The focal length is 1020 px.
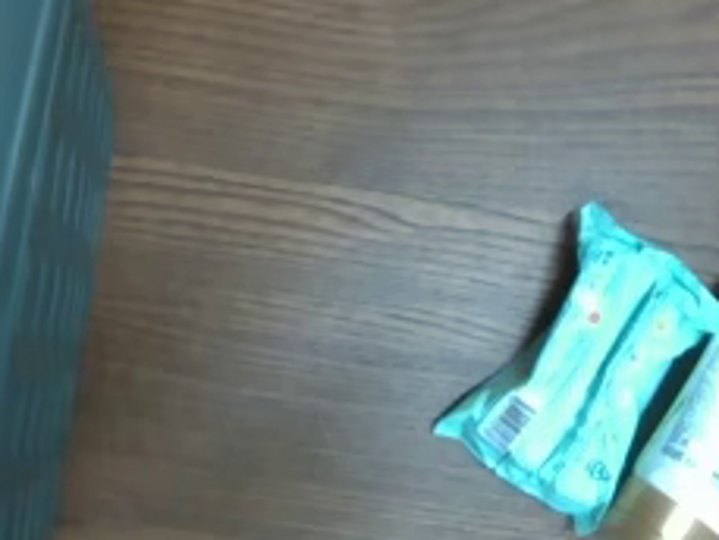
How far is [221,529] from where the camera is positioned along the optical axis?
1.509 feet

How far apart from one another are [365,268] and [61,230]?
0.16 m

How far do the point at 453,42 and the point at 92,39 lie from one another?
176mm

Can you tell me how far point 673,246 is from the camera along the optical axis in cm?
47.9

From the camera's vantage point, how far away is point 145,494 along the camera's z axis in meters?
0.46

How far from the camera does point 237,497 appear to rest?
462 millimetres

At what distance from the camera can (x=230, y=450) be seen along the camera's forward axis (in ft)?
1.52

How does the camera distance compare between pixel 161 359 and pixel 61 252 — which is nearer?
pixel 61 252

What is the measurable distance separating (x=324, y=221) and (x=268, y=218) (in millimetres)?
26

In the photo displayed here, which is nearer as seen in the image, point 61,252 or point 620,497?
point 61,252

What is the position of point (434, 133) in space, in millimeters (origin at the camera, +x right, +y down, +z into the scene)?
(36, -65, 480)

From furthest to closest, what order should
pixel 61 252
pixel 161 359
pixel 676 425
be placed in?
pixel 161 359
pixel 676 425
pixel 61 252

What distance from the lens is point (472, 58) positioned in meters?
0.48

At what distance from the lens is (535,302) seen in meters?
0.47

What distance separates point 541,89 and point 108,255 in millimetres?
217

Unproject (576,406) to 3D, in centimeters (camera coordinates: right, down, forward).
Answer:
(9.5, 5.9, 44.2)

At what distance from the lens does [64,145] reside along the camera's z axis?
334mm

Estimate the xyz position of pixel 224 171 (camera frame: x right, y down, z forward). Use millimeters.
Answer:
(-61, -46, 475)

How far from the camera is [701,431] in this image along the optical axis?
43.2cm

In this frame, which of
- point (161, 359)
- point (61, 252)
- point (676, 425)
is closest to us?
point (61, 252)

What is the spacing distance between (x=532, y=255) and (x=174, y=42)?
0.20 metres

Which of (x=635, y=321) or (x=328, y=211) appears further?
(x=328, y=211)

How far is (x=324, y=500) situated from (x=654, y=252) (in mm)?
184
